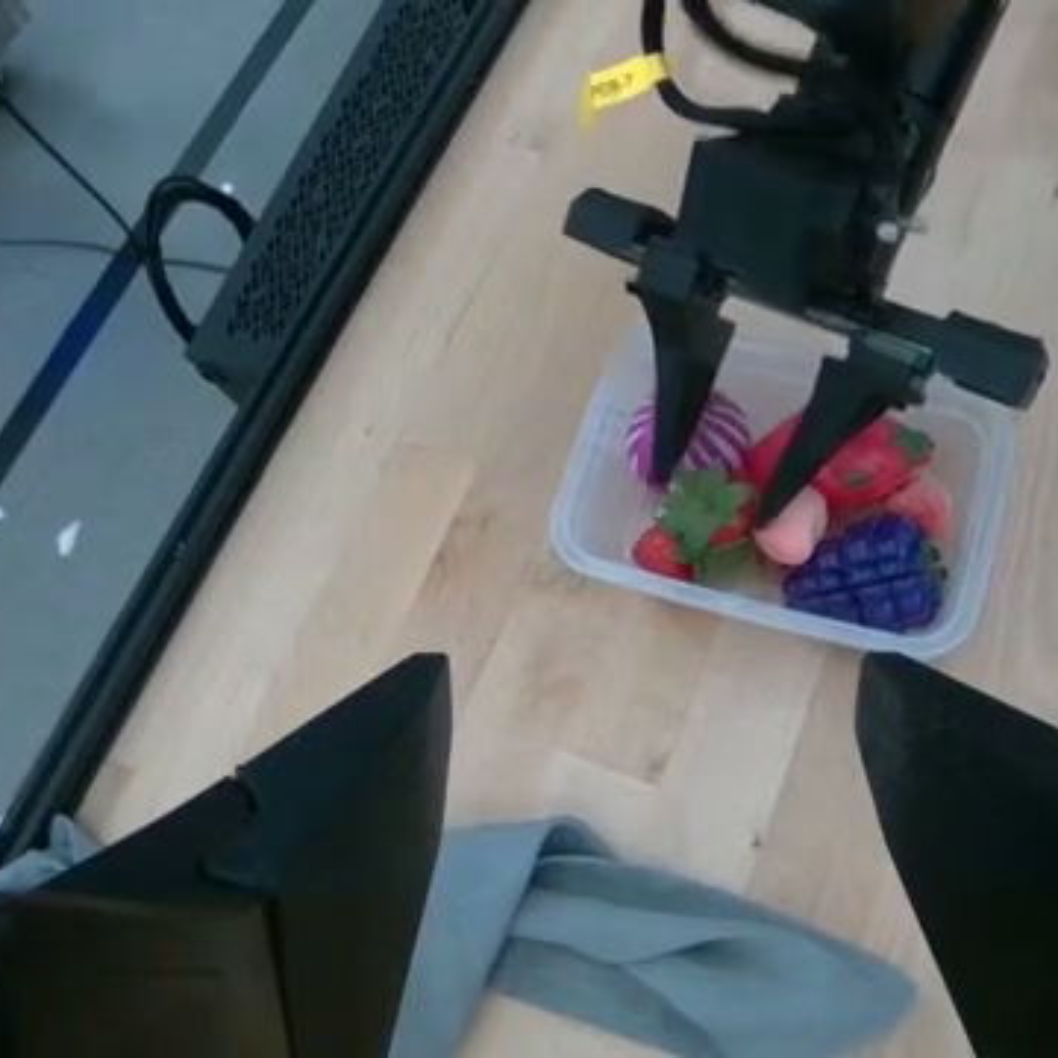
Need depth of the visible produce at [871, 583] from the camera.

Depth: 0.370 metres.

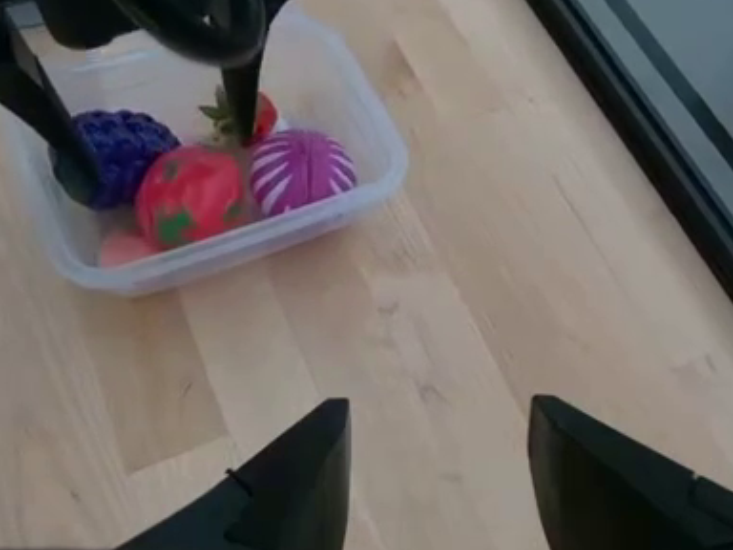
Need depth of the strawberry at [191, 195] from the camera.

Depth: 0.285 metres.

